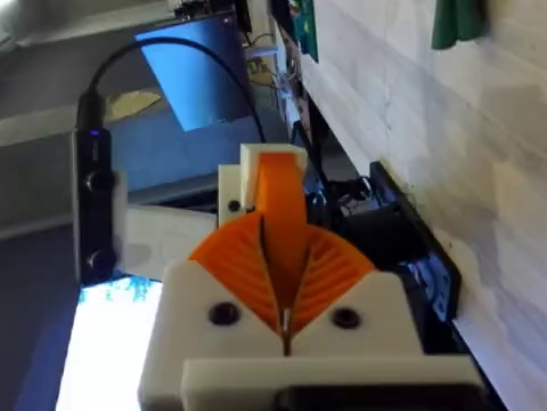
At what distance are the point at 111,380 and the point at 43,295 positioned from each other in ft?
3.42

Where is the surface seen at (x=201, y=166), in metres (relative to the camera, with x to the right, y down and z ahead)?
(-0.620, -0.339, 3.576)

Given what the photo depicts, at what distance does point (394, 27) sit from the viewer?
0.40 m

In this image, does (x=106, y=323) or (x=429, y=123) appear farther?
(x=106, y=323)

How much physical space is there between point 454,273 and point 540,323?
0.344 ft

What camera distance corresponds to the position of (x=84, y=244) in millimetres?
350

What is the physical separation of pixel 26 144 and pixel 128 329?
67.12 inches

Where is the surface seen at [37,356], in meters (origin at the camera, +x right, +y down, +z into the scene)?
(-1.727, 1.104, 3.076)

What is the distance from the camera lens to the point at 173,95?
1.68 meters

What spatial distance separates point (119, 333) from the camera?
10.363 ft

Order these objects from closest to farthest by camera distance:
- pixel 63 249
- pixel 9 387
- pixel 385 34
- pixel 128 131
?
1. pixel 385 34
2. pixel 9 387
3. pixel 128 131
4. pixel 63 249

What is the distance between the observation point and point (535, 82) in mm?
230

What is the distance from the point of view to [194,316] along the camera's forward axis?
11.6 centimetres

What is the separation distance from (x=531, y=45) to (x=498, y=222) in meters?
0.12

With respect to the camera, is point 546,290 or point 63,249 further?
point 63,249

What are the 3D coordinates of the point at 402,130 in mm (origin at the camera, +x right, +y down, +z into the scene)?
(136, -79, 435)

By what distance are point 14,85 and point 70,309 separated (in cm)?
304.9

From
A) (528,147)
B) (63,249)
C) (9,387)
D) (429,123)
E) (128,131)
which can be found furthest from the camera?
(63,249)

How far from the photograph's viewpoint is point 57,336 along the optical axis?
3179mm

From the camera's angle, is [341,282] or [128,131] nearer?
[341,282]

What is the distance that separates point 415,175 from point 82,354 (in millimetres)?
3269

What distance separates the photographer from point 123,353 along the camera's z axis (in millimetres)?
3043

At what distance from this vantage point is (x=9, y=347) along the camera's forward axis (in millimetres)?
3155
